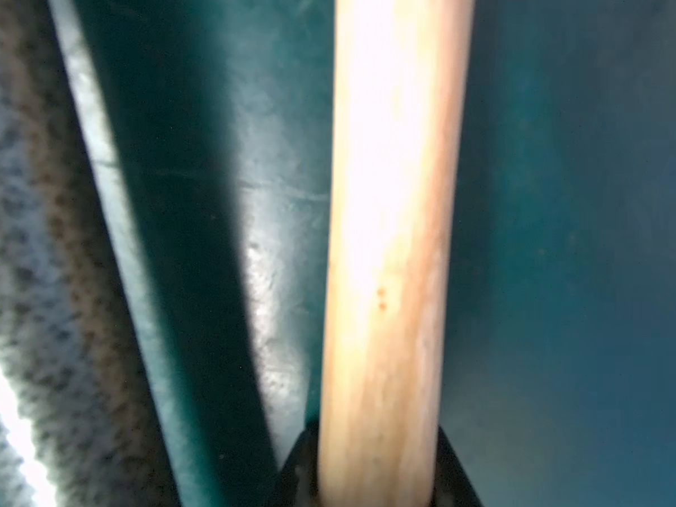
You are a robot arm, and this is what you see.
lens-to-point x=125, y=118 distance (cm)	7.3
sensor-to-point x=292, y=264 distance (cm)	8.0
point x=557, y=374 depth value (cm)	8.5
